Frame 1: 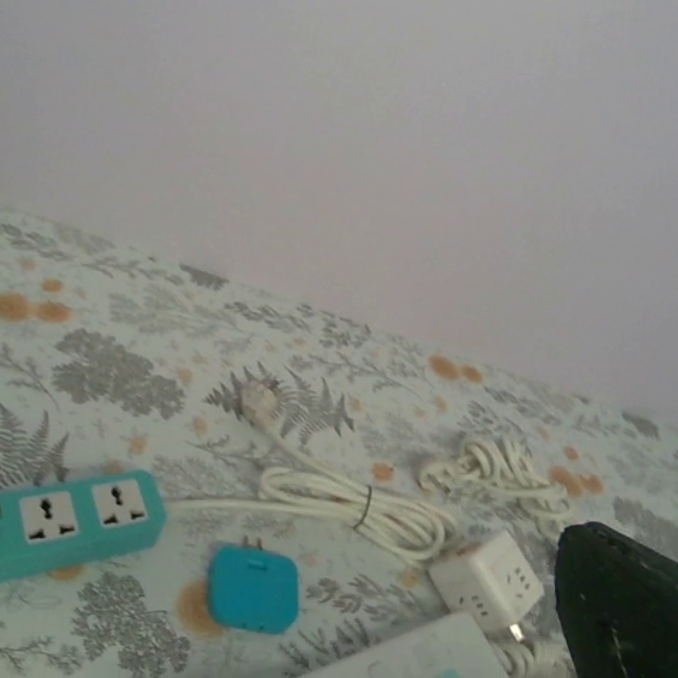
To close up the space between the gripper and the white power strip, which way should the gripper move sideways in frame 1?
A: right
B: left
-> A
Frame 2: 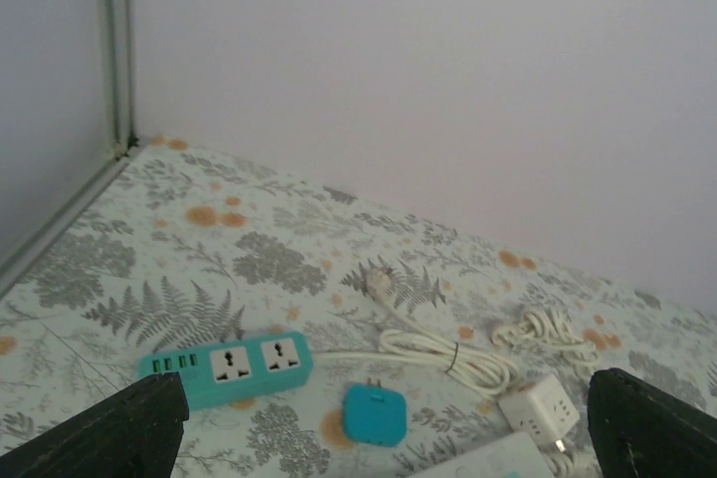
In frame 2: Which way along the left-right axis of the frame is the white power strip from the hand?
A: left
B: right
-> B
